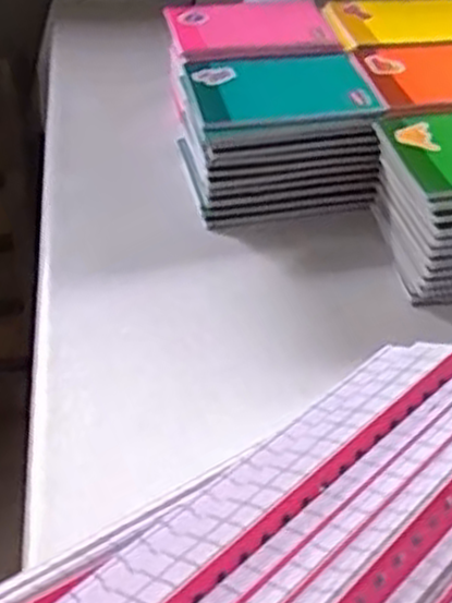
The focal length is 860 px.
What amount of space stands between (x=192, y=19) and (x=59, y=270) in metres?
0.410

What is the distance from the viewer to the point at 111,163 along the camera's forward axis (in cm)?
99.9

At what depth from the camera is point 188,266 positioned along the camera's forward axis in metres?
0.894

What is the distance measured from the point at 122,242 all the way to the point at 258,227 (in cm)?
15.1

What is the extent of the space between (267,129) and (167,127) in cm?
20.3

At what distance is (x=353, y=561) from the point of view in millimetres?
183

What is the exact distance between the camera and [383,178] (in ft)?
3.002

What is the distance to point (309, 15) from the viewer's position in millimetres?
1074

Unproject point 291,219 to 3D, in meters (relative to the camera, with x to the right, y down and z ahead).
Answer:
(0.073, -0.092, 0.951)

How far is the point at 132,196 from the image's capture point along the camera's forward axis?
0.959 meters

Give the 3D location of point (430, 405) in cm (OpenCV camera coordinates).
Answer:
(5.2, 2.6, 21.6)

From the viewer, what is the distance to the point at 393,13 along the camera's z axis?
1.118 metres

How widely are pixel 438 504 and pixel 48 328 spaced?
66.5 cm

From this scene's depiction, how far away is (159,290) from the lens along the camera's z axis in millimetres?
874

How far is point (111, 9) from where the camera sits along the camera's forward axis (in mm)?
1421

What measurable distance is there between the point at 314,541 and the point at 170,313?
675mm

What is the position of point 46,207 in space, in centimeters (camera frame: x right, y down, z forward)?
(-18.9, -10.1, 92.6)

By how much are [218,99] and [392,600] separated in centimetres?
83.3
